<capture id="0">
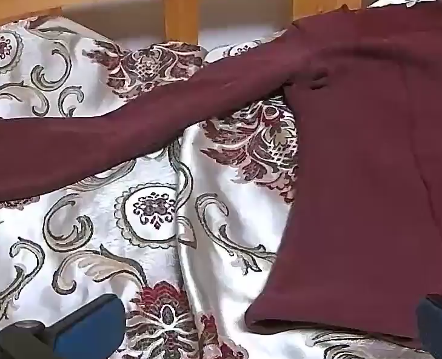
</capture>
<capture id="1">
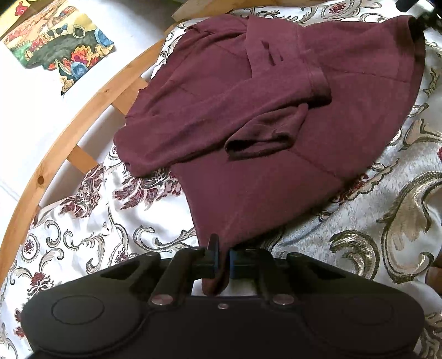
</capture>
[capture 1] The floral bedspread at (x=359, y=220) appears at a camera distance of 4.0 inches.
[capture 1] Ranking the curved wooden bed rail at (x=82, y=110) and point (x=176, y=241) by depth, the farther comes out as the curved wooden bed rail at (x=82, y=110).
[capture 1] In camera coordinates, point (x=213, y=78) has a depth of 13.0 inches.
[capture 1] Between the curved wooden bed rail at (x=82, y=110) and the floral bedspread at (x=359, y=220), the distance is 22.3 inches.
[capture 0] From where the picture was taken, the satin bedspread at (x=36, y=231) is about 13.5 inches away.
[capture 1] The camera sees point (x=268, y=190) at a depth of 6.4 inches.
